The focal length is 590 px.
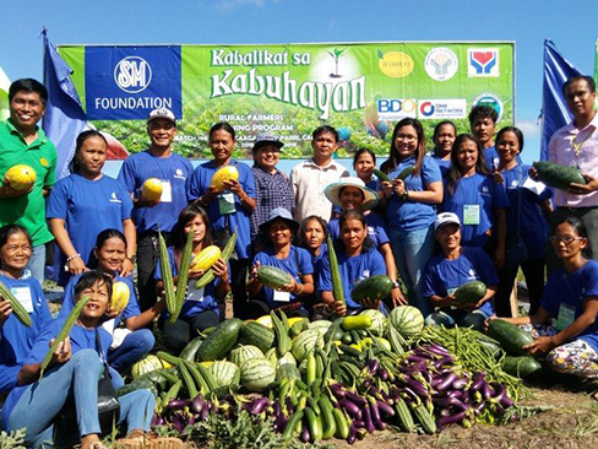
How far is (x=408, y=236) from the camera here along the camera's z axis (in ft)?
21.0

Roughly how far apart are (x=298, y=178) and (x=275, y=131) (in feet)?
17.8

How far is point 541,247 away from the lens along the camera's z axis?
20.7 feet

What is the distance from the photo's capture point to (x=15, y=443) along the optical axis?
12.3ft

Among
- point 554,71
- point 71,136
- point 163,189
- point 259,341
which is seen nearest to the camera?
point 259,341

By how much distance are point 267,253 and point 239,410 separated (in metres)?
2.36

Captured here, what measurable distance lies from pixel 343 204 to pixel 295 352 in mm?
1951

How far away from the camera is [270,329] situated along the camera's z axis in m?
5.36

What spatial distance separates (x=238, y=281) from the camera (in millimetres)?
6549

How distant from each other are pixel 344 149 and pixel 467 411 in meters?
8.38

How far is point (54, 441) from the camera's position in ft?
12.7

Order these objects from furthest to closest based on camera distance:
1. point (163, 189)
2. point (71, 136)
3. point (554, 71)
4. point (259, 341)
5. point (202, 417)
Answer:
point (554, 71) → point (71, 136) → point (163, 189) → point (259, 341) → point (202, 417)

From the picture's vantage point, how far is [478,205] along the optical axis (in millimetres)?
6259

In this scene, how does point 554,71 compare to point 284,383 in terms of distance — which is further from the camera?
point 554,71

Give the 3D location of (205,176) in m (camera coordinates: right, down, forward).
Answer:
(-0.99, -0.51, 6.31)

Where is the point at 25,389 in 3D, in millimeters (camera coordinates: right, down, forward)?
(-1741, 1050, 3850)

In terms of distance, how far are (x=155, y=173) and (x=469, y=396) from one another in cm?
376

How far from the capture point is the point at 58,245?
5.74 meters

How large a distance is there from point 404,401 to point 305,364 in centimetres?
94

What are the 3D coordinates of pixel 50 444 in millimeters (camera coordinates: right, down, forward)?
(-1566, 1391, 3814)

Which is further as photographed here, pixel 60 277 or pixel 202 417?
pixel 60 277

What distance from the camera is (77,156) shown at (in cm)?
564

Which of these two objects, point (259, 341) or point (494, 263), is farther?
point (494, 263)
